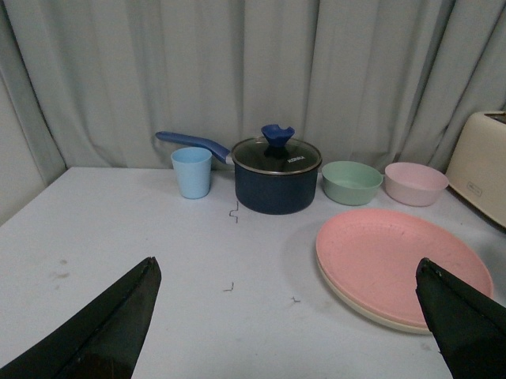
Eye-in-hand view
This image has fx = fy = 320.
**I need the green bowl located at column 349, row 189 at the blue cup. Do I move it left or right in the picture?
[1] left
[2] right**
1

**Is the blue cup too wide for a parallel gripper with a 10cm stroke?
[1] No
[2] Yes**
1

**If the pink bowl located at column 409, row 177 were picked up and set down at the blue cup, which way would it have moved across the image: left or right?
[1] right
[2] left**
2

